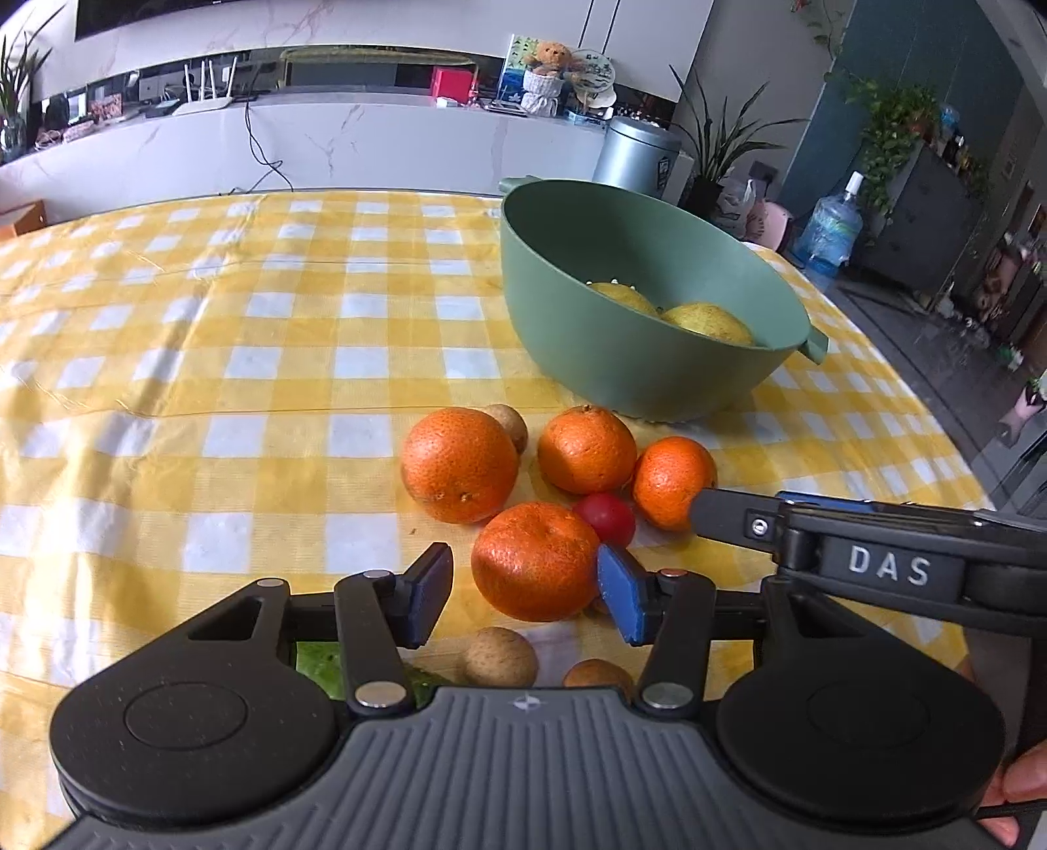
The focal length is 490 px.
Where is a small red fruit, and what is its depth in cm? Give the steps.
Location: (605, 512)
Opposite edges: (589, 495), (631, 541)
Size in pixels = √((631 - 589)² + (541 - 495)²) = 62 px
True size ≈ 2.6 cm
Depth = focal length × true size / size in pixels = 490 × 2.6 / 62 = 20.5 cm
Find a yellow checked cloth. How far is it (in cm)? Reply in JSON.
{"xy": [216, 376], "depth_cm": 22.6}
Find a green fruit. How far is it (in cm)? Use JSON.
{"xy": [699, 317], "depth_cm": 26.4}
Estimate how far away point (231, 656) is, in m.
0.06
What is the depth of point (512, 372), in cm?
28.1
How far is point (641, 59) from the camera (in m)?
1.47
